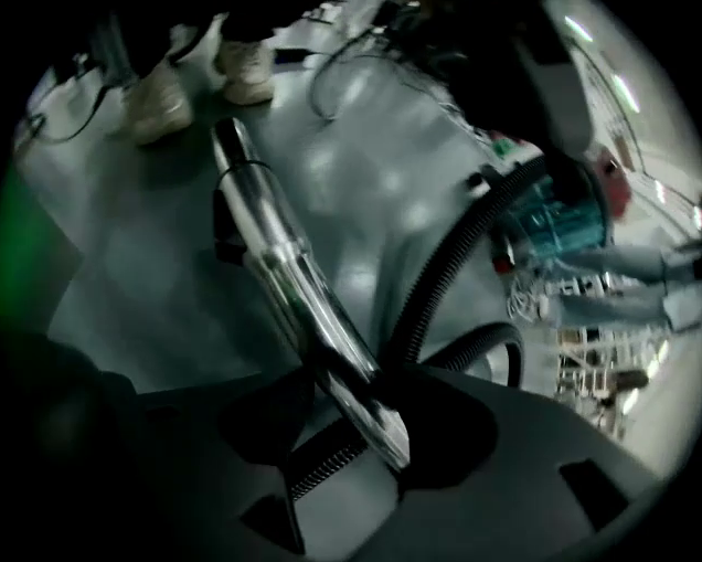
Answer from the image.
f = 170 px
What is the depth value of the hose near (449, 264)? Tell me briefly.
0.145 meters.
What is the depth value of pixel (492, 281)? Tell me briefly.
0.357 meters.
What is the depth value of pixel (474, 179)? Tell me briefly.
0.397 meters.
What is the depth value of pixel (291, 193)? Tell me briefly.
0.192 meters.
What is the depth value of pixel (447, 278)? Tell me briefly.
0.149 meters.
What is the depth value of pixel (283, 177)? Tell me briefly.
0.190 meters.
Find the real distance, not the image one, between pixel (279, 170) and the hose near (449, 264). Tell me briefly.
About 0.234 meters.
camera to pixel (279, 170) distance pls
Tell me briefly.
About 0.190 meters from the camera.
